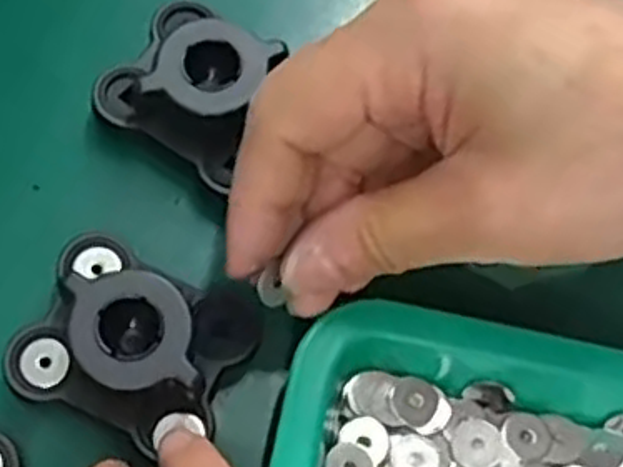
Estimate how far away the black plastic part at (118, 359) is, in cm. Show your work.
Edge pixels: (12, 339), (213, 433)
Real size ≈ 5.9 cm
Apparent size = √((213 - 12)² + (433 - 339)²) = 222 px
Focal length ≈ 950 px
Depth = focal length × real size / apparent size = 950 × 5.9 / 222 = 25.2 cm
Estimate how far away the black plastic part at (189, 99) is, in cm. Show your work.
Edge pixels: (96, 82), (239, 146)
Real size ≈ 4.6 cm
Apparent size = √((239 - 96)² + (146 - 82)²) = 157 px
Depth = focal length × real size / apparent size = 950 × 4.6 / 157 = 27.8 cm
